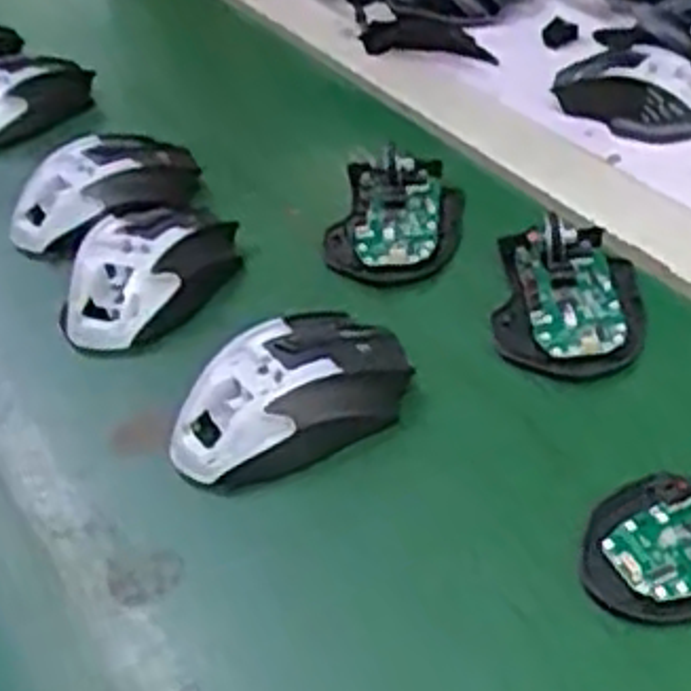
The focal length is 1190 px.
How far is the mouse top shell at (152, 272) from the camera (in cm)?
63.7
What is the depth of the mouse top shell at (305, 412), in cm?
54.8
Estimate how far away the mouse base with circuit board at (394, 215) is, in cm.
67.3
